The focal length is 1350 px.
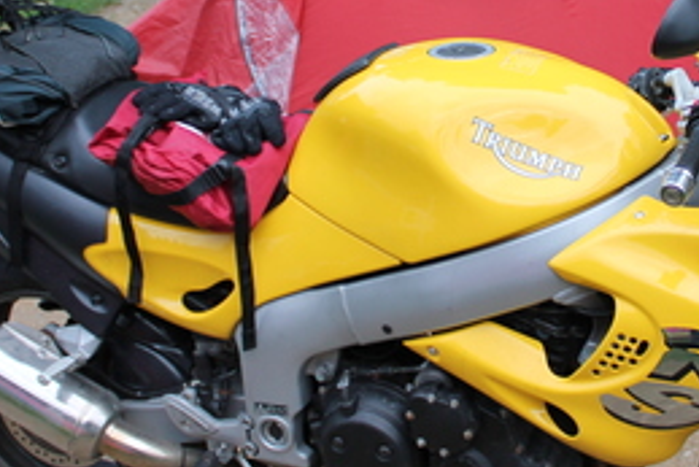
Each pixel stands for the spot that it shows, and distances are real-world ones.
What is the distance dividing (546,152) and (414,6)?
8.51 ft

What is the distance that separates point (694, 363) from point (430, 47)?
0.83m

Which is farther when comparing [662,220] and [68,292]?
[68,292]

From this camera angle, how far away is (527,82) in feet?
8.46

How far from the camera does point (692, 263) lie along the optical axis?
2413mm

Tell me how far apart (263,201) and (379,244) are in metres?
0.27

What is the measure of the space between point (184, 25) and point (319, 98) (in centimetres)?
286

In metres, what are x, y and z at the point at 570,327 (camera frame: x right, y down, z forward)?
(0.42, 0.18, 2.58)

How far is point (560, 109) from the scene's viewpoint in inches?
99.7

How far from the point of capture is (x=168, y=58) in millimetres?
5510

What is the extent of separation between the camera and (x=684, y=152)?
7.64ft

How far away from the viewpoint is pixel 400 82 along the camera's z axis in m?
2.62

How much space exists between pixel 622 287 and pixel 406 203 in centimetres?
44

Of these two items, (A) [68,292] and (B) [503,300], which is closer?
(B) [503,300]

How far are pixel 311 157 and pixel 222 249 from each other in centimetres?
28

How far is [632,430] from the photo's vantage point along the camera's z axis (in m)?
2.52

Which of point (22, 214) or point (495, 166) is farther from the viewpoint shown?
point (22, 214)

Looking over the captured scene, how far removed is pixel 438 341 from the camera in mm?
2606

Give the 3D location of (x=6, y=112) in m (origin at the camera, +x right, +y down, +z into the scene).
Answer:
(-0.72, -0.26, 2.93)

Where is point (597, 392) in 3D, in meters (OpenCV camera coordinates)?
(0.46, 0.29, 2.48)

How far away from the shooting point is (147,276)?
2914 mm
